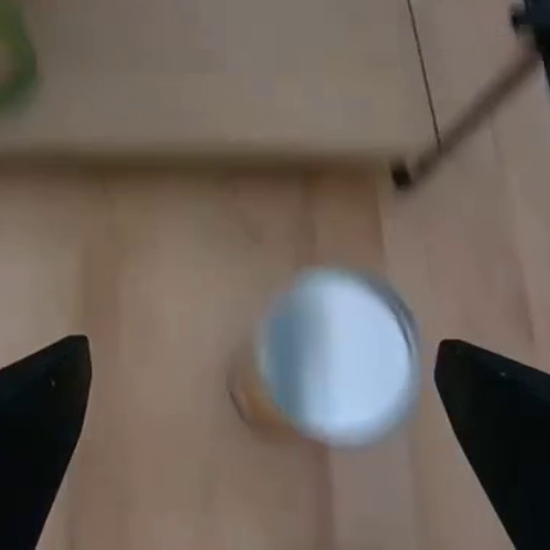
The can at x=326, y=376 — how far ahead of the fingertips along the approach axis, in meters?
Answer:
0.070m
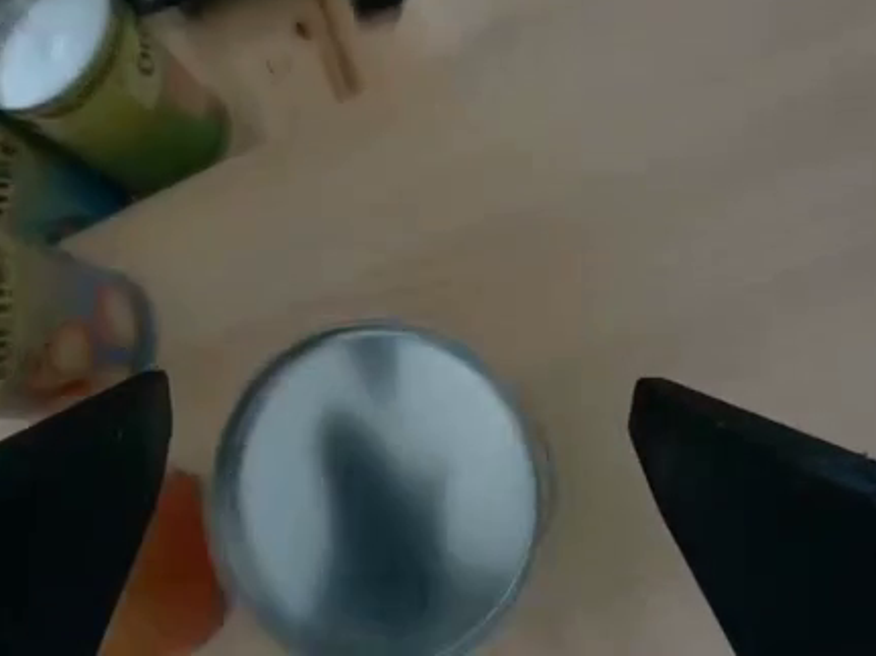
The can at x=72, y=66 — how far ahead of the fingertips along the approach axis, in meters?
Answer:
0.162m
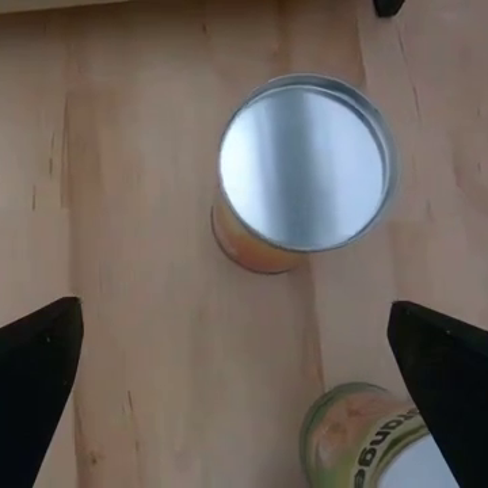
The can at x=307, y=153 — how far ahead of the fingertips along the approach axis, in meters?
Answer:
0.069m
